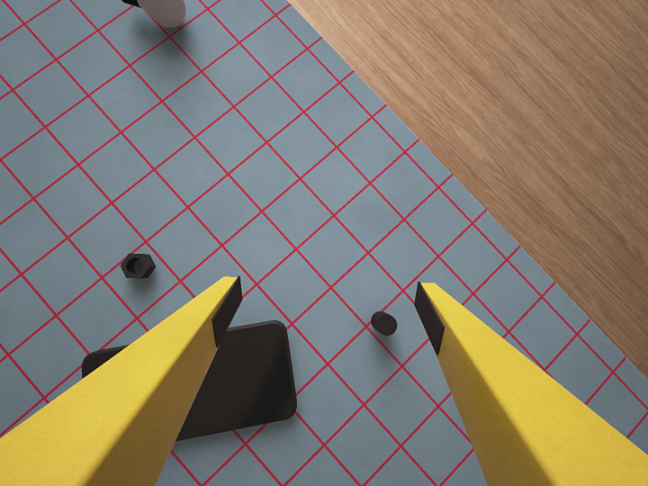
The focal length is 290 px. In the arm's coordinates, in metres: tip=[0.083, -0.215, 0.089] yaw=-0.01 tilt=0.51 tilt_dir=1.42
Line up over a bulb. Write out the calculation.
Bulb: at (162, 11)
Spot straight below the gripper: (318, 283)
Gap right in the image ≈ -0.135 m
Gap up in the image ≈ 0.218 m
Image right, in the arm's axes = (cos(yaw), sin(yaw)) = (cos(-0.01), sin(-0.01)) = (1.000, -0.010)
Image up, in the arm's axes = (-sin(yaw), cos(yaw)) = (0.010, 1.000)
Move = gap right * image right + gap up * image up = -0.135 * (1.000, -0.010) + 0.218 * (0.010, 1.000) = (-0.133, 0.219) m
Goal = tip + move = (0.083, -0.215) + (-0.133, 0.219) = (-0.050, 0.004) m
Distance to move = sqrt((-0.133)^2 + 0.219^2) = 0.256 m
Lined up before the move (within 0.02 m)? 0.256 >= 0.02, so no
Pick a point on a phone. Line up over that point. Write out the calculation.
Phone: at (236, 381)
Spot straight below the gripper: (318, 283)
Gap right in the image ≈ -0.061 m
Gap up in the image ≈ -0.077 m
Image right, in the arm's axes = (cos(yaw), sin(yaw)) = (cos(-0.01), sin(-0.01)) = (1.000, -0.010)
Image up, in the arm's axes = (-sin(yaw), cos(yaw)) = (0.010, 1.000)
Move = gap right * image right + gap up * image up = -0.061 * (1.000, -0.010) + (-0.077) * (0.010, 1.000) = (-0.062, -0.076) m
Goal = tip + move = (0.083, -0.215) + (-0.062, -0.076) = (0.021, -0.291) m
Distance to move = sqrt((-0.062)^2 + (-0.076)^2) = 0.098 m
Lined up before the move (within 0.02 m)? 0.098 >= 0.02, so no
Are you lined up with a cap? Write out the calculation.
Cap: at (383, 323)
Spot straight below the gripper: (318, 283)
Gap right in the image ≈ 0.050 m
Gap up in the image ≈ -0.029 m
Image right, in the arm's axes = (cos(yaw), sin(yaw)) = (cos(-0.01), sin(-0.01)) = (1.000, -0.010)
Image up, in the arm's axes = (-sin(yaw), cos(yaw)) = (0.010, 1.000)
Move = gap right * image right + gap up * image up = 0.050 * (1.000, -0.010) + (-0.029) * (0.010, 1.000) = (0.050, -0.030) m
Goal = tip + move = (0.083, -0.215) + (0.050, -0.030) = (0.133, -0.245) m
Distance to move = sqrt(0.050^2 + (-0.030)^2) = 0.058 m
Lined up (within 0.02 m)? 0.058 >= 0.02, so no
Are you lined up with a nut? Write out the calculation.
Nut: at (130, 263)
Spot straight below the gripper: (318, 283)
Gap right in the image ≈ -0.150 m
Gap up in the image ≈ 0.011 m
Image right, in the arm's axes = (cos(yaw), sin(yaw)) = (cos(-0.01), sin(-0.01)) = (1.000, -0.010)
Image up, in the arm's axes = (-sin(yaw), cos(yaw)) = (0.010, 1.000)
Move = gap right * image right + gap up * image up = -0.150 * (1.000, -0.010) + 0.011 * (0.010, 1.000) = (-0.150, 0.012) m
Goal = tip + move = (0.083, -0.215) + (-0.150, 0.012) = (-0.067, -0.203) m
Distance to move = sqrt((-0.150)^2 + 0.012^2) = 0.150 m
Lined up (within 0.02 m)? 0.150 >= 0.02, so no
